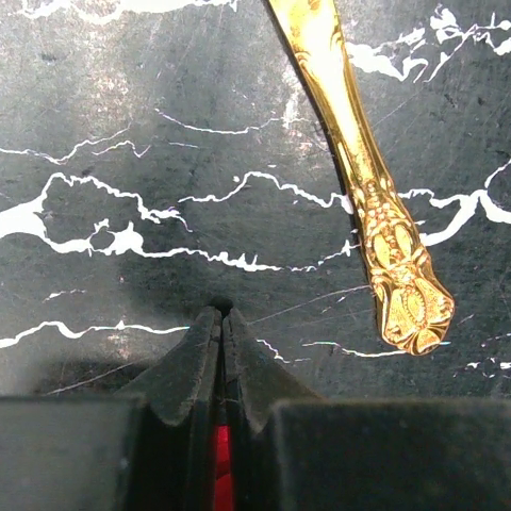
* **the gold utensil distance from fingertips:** 0.066 m.
